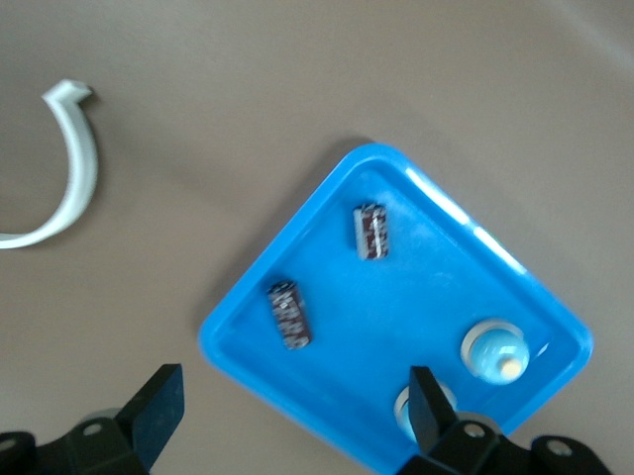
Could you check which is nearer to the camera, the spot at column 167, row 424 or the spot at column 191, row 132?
Between the spot at column 167, row 424 and the spot at column 191, row 132, the one closer to the camera is the spot at column 167, row 424.

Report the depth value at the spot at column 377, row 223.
The camera is separated from the spot at column 377, row 223 by 335 millimeters.

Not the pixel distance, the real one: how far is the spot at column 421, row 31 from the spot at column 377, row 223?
The distance separating the spot at column 421, row 31 and the spot at column 377, row 223 is roughly 168 millimeters.

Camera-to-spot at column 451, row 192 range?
The spot at column 451, row 192 lies at roughly 365 millimeters from the camera.

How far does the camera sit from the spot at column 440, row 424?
The depth at the spot at column 440, row 424 is 114 millimeters.

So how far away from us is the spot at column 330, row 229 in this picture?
Seen from the camera, the spot at column 330, row 229 lies at a depth of 364 millimeters.

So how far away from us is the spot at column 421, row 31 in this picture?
The distance from the camera to the spot at column 421, row 31 comes out to 326 millimeters.

